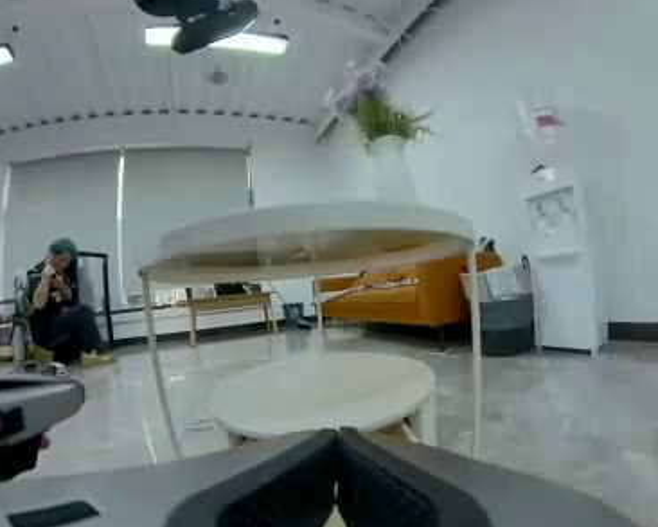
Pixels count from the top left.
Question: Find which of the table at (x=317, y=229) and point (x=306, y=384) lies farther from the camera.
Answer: Point (x=306, y=384)

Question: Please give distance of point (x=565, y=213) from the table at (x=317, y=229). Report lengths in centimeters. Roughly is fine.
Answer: 130cm

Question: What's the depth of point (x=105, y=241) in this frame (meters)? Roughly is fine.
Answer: 2.92m

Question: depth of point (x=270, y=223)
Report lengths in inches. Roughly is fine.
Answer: 9in

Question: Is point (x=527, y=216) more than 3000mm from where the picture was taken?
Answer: No

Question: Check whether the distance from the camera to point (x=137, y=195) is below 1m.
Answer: No

